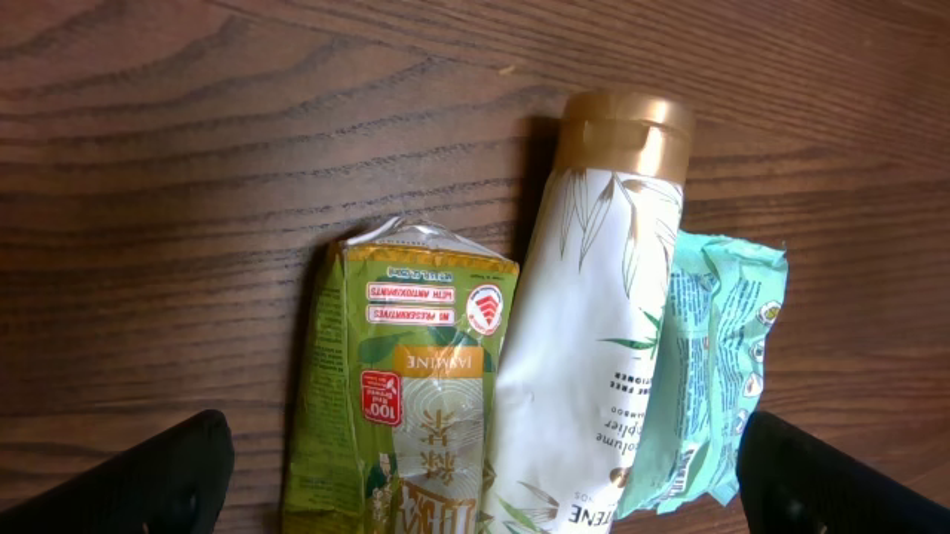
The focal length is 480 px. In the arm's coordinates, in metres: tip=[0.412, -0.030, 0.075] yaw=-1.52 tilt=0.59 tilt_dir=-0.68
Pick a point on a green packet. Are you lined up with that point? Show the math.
Green packet: at (413, 287)
Going straight down, the gripper lands at: (415, 389)
Error right in the image: about -0.001 m
Error up in the image: about 0.027 m
Image right, in the arm's axes = (cos(yaw), sin(yaw)) = (cos(-1.52), sin(-1.52)) = (0.051, -0.999)
Image up, in the arm's axes = (-sin(yaw), cos(yaw)) = (0.999, 0.051)
Move = error right * image right + error up * image up = -0.001 * (0.051, -0.999) + 0.027 * (0.999, 0.051) = (0.027, 0.002) m
Goal = tip + move = (0.412, -0.030) + (0.027, 0.002) = (0.439, -0.028) m
Distance to move = sqrt(0.027^2 + 0.002^2) = 0.027 m
Lined up (within 0.02 m)? 0.027 >= 0.02, so no
